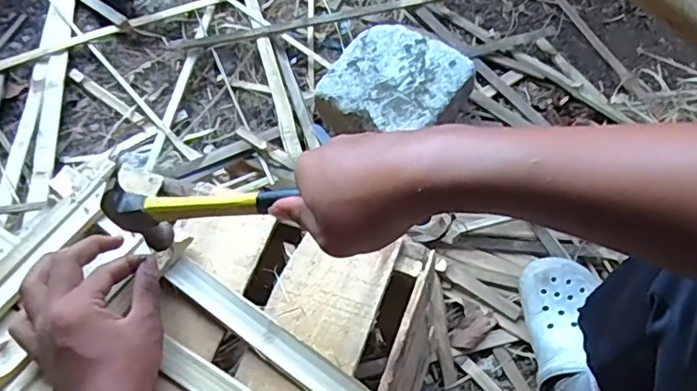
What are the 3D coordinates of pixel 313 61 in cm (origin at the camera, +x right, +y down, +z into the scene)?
(-6.4, -24.6, 103.6)

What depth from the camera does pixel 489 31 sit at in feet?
3.41

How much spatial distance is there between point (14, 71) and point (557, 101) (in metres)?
0.99

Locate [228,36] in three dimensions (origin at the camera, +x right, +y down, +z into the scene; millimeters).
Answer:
(-220, -291, 1043)

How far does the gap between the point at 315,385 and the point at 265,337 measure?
0.184 feet

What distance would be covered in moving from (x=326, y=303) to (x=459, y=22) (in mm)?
739

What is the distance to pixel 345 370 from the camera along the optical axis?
443 mm

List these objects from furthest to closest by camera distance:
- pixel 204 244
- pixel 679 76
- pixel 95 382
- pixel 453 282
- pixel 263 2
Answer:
1. pixel 263 2
2. pixel 679 76
3. pixel 453 282
4. pixel 204 244
5. pixel 95 382

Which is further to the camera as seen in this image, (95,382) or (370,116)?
(370,116)

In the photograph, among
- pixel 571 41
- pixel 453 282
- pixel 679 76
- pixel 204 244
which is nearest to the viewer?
pixel 204 244

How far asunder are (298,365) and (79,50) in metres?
0.90

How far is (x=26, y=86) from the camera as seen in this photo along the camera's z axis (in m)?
1.06

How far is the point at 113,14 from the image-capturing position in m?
1.10

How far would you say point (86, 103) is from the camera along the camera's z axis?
1049 millimetres

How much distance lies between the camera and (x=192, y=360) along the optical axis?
461 millimetres

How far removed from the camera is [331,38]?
107.0cm

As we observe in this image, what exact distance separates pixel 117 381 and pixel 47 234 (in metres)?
0.18

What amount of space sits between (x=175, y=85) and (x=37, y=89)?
251 mm

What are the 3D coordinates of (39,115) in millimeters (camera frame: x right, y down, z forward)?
(-541, -139, 1006)

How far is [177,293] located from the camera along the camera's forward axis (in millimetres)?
500

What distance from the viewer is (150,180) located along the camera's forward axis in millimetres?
554

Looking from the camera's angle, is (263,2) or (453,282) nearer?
(453,282)

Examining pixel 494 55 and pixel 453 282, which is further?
pixel 494 55
